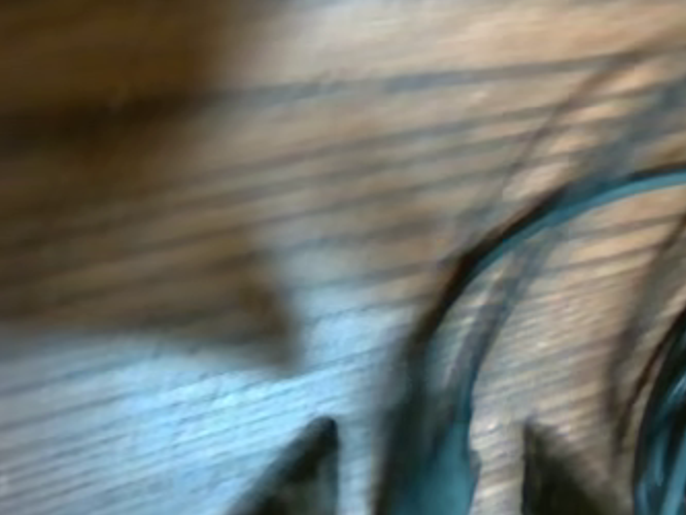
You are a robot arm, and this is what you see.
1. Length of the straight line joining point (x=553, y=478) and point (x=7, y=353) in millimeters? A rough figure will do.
It comes to 69 mm.
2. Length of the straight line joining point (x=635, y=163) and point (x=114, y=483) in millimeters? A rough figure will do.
It comes to 95 mm.
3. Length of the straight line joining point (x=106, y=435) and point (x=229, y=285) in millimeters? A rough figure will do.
It comes to 29 mm.
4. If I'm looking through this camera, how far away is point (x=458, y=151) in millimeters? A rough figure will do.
Maybe 94 mm.
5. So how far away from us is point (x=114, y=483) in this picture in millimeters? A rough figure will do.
The camera is 108 mm from point (x=114, y=483).
